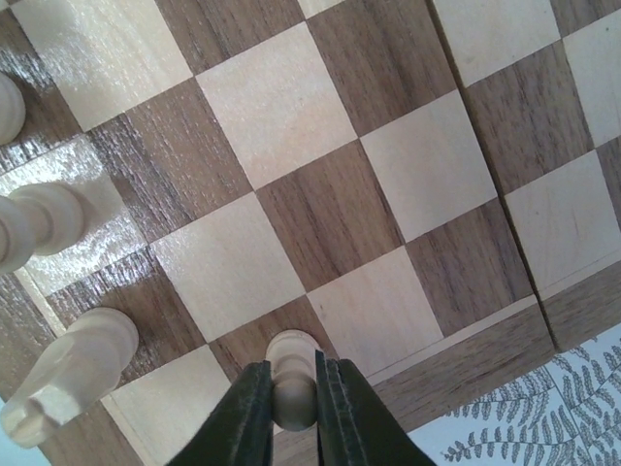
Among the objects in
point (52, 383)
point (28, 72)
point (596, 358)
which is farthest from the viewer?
point (596, 358)

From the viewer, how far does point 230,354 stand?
0.112 meters

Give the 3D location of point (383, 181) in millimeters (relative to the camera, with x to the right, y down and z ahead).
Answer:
(19, -13, 109)

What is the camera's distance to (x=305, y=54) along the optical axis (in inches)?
3.96

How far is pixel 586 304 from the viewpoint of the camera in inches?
4.88

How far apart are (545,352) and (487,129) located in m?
0.068

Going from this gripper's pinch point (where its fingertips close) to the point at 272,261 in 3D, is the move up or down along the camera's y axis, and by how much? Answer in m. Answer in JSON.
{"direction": "up", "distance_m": 0.027}

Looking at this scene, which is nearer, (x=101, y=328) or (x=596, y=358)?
(x=101, y=328)

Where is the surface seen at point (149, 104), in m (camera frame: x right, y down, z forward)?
(-0.038, -0.031, 0.098)

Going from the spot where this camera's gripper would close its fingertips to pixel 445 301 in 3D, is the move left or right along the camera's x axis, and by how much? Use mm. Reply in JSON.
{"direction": "right", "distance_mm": 40}

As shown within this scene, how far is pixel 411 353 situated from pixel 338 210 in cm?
4.7

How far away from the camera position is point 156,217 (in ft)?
0.338

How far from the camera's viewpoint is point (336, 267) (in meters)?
0.112

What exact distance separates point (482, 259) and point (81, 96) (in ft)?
0.364

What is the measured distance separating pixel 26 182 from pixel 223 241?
4.9 cm

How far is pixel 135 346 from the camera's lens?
4.12 inches

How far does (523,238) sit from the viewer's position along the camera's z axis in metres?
0.117

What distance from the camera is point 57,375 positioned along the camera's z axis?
0.245 feet

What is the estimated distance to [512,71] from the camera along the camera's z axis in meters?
0.108

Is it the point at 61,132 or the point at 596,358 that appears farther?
the point at 596,358

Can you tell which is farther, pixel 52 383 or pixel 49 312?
pixel 49 312

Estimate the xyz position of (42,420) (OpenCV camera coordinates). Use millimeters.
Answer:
(-48, 33, 71)

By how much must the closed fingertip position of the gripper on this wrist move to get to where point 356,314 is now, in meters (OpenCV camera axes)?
(0.014, -0.013, 0.020)

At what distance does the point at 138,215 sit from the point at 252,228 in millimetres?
29

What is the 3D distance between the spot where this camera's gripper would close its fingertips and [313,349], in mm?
16

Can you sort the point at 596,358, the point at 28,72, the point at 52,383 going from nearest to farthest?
1. the point at 52,383
2. the point at 28,72
3. the point at 596,358
